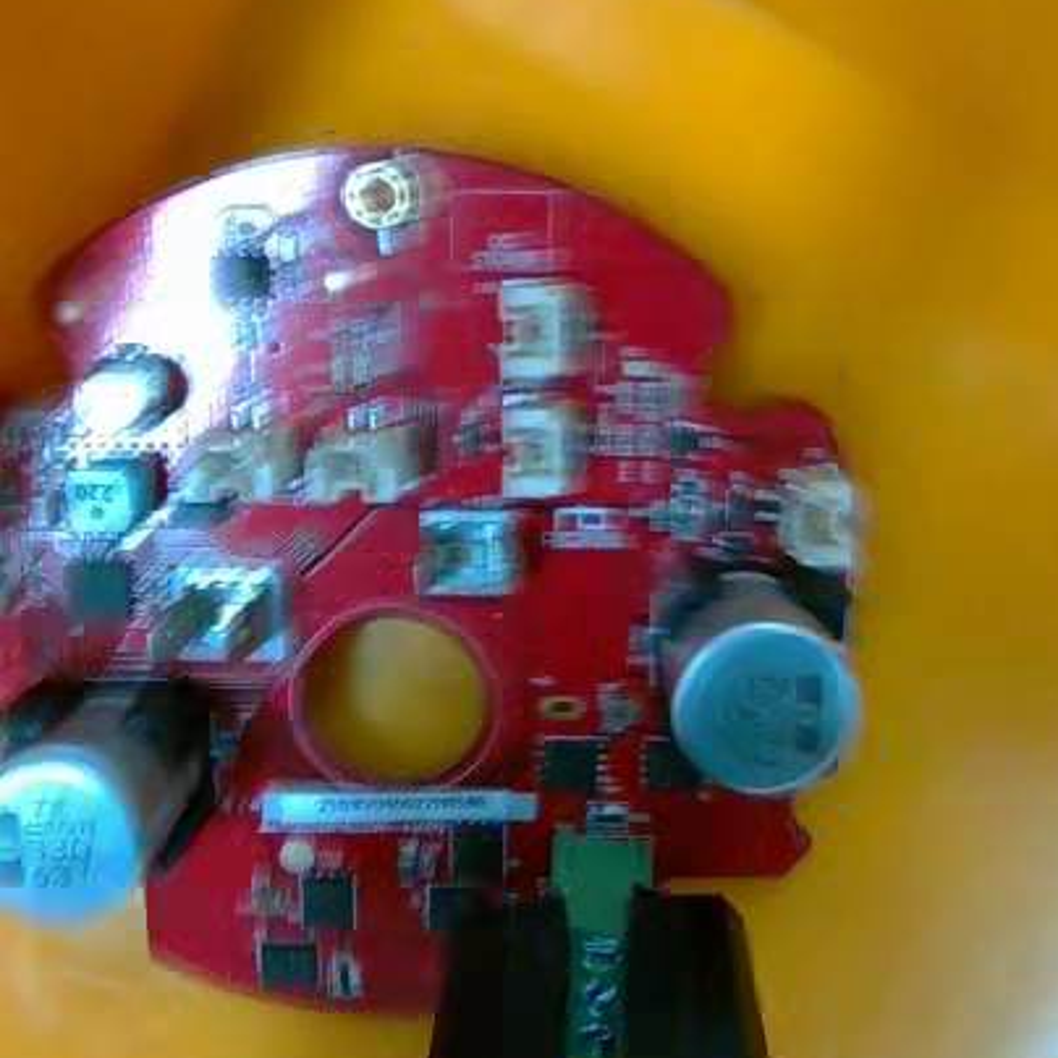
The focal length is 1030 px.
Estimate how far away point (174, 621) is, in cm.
10.0
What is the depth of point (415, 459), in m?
0.100
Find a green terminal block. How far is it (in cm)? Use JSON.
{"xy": [595, 883], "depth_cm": 10.2}
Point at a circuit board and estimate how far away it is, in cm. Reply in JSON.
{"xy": [255, 420], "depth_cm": 9.9}
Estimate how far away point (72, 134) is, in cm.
9.2
